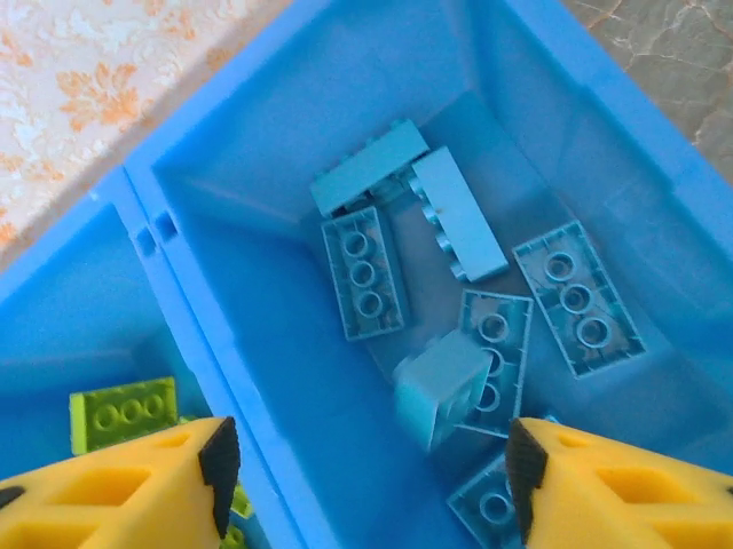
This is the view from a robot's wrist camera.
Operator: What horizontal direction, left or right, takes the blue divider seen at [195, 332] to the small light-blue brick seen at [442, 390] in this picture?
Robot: right
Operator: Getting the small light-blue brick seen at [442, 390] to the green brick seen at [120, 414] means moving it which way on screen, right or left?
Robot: left
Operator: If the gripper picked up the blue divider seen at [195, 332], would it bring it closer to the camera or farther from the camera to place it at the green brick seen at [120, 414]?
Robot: farther
